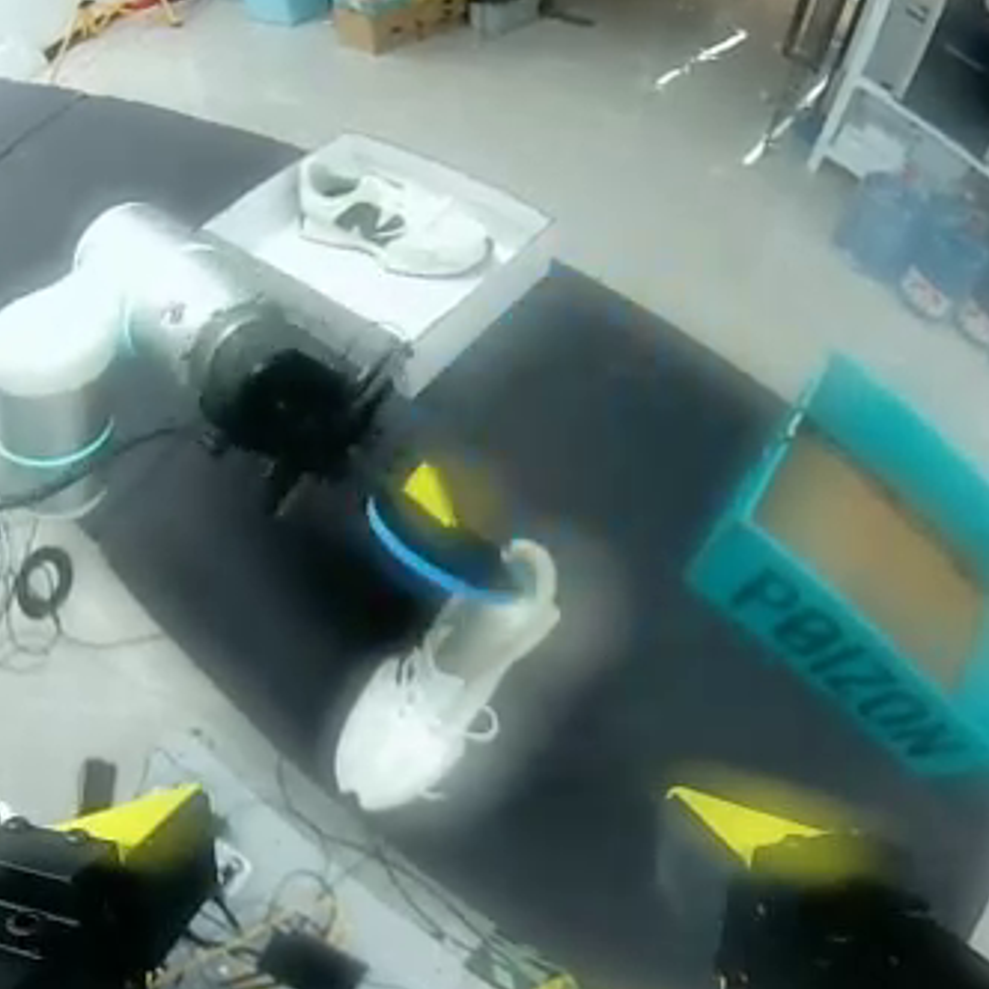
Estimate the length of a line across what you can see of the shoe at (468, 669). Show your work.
Physical size ≈ 27.1 cm
Opposite edges: (343, 790), (556, 586)
Size in the image = √((556 − 343)² + (790 − 586)²) = 295 px
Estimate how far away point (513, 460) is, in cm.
69.7
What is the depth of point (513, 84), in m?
2.228
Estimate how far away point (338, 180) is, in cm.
75.2
